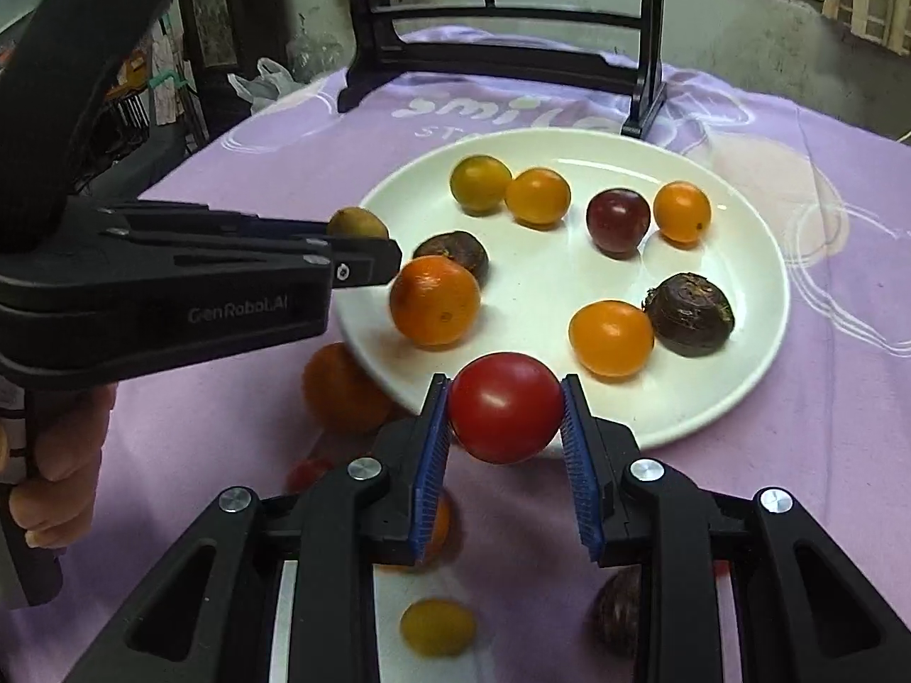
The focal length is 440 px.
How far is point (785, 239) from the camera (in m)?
0.260
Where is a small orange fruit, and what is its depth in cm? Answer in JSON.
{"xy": [683, 211], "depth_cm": 24.6}
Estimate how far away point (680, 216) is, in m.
0.247
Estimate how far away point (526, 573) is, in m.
0.143
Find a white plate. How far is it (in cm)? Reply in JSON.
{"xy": [541, 275], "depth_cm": 25.2}
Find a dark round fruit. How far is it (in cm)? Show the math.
Position in the image: (616, 214)
Edges: (618, 189), (618, 255)
Size in pixels = 255 − 189 = 66 px
Physical size ≈ 3.9 cm
Depth = focal length × physical size ÷ size in pixels = 440 × 3.9 ÷ 66 = 26.0 cm
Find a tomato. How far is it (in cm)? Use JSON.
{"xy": [506, 400], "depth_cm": 10.3}
